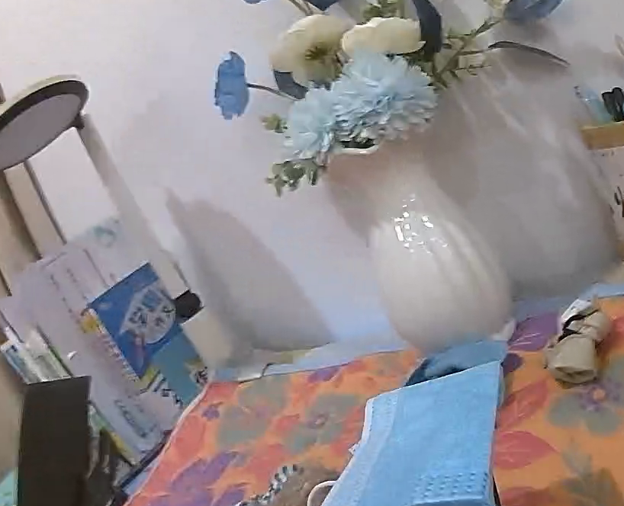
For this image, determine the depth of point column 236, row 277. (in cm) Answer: 62.4 cm.
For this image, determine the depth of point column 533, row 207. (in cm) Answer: 38.0 cm.
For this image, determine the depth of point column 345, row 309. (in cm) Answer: 54.3 cm.
